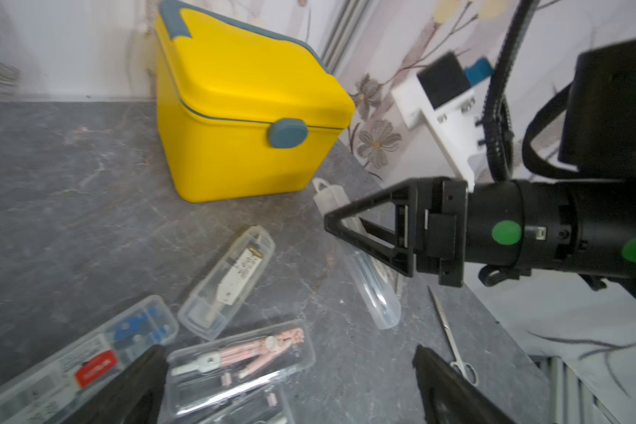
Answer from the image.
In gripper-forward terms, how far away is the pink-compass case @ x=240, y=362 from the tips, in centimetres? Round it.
9
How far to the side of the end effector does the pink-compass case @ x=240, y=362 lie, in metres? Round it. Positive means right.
-0.05
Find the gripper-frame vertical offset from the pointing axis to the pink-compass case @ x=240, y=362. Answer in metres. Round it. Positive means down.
0.13
